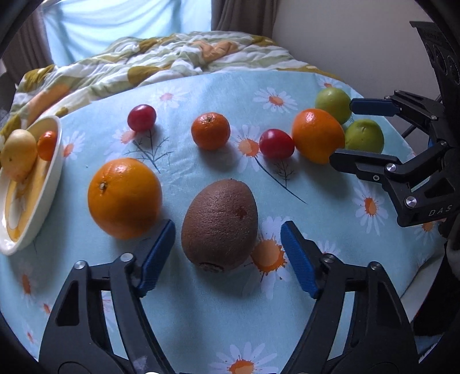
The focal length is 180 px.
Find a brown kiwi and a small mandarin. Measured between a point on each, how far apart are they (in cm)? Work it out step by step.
Brown kiwi: pixel (220, 224), depth ≈ 9.9 cm
Small mandarin: pixel (210, 131), depth ≈ 14.8 cm
Gap across the image ≈ 6.7 cm
Depth gap = 14.8 − 9.9 = 4.9 cm
Total distance = √(gap across the image² + depth gap²) = √(6.7² + 4.9²) = 8.3 cm
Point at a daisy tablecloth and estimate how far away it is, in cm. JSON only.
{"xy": [201, 302], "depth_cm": 10.3}
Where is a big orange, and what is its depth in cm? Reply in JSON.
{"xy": [124, 197], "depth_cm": 9.2}
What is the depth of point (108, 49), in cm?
67.4
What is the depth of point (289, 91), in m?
0.237
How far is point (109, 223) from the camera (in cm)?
9.0
